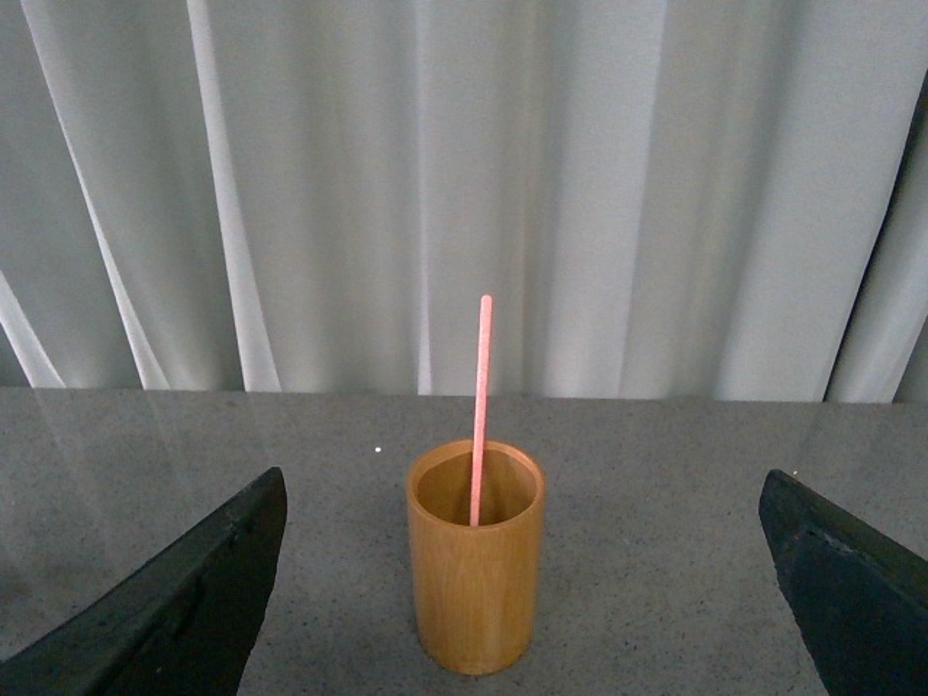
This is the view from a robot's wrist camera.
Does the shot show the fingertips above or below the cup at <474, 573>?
above
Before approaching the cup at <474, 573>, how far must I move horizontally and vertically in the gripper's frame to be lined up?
left by 0.3 cm, down by 19.4 cm
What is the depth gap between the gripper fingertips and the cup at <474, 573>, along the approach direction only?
~13.9 cm
